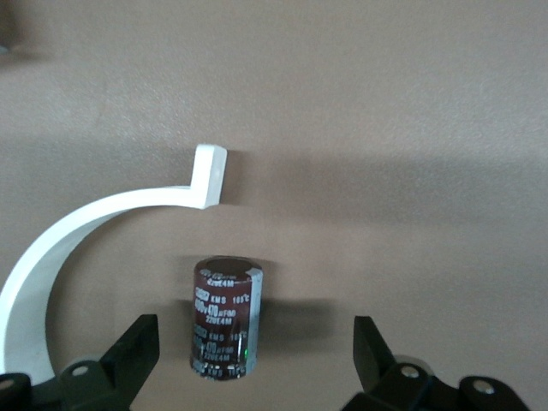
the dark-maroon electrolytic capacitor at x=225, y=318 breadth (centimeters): 2.7
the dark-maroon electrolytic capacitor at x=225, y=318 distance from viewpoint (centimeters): 13.5
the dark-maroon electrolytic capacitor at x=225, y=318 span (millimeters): 53
